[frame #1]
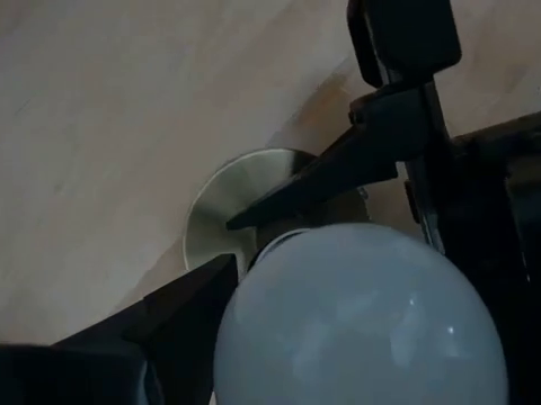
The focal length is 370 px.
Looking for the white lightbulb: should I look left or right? right
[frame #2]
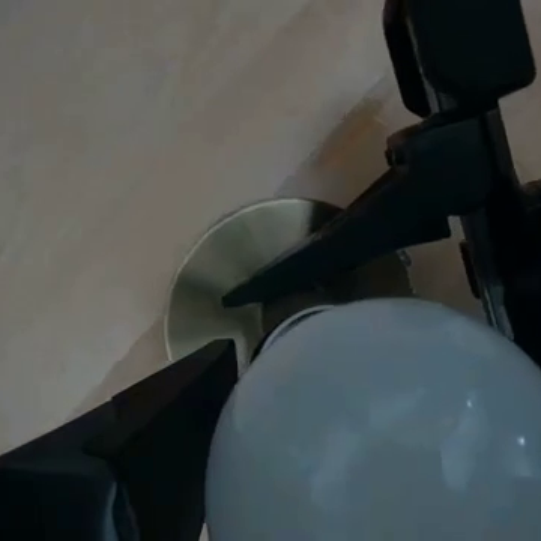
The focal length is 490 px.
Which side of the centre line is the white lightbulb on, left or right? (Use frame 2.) right
